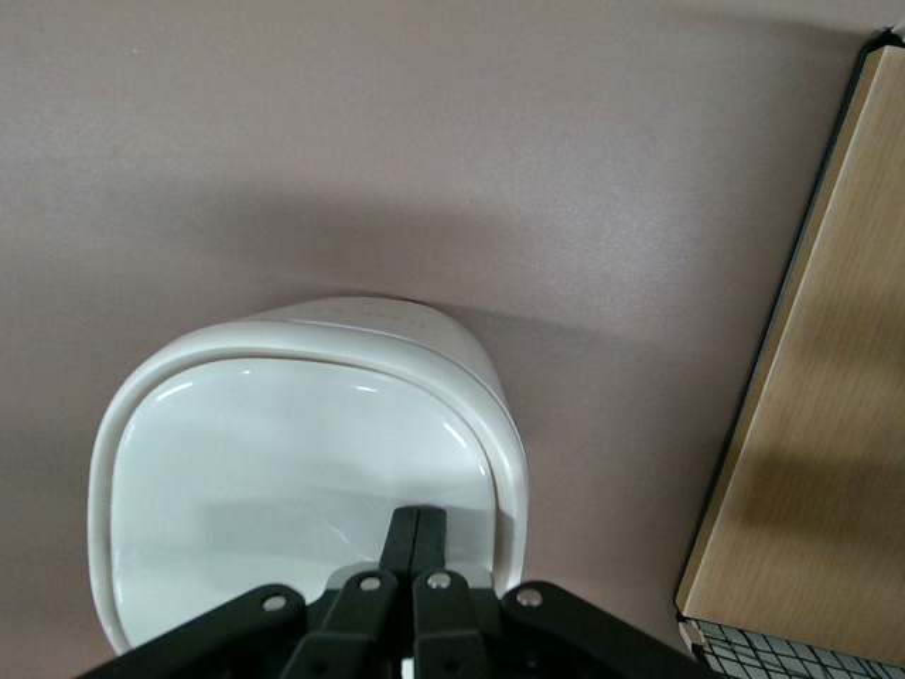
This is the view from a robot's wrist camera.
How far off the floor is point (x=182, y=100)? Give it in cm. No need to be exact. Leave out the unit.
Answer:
0
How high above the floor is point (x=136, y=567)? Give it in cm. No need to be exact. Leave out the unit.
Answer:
14
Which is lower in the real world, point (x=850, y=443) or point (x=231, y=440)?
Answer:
point (x=850, y=443)
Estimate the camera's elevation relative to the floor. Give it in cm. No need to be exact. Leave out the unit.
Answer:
28
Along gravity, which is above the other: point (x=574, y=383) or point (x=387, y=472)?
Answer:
point (x=387, y=472)
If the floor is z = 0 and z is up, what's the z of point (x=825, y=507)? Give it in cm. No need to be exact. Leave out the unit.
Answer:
2
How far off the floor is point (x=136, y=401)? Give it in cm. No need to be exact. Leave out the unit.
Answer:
13
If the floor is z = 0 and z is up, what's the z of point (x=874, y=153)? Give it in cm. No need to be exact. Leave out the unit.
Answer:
2
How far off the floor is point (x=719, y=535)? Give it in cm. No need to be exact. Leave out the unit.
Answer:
2
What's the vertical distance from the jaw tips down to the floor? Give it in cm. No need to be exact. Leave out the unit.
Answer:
14
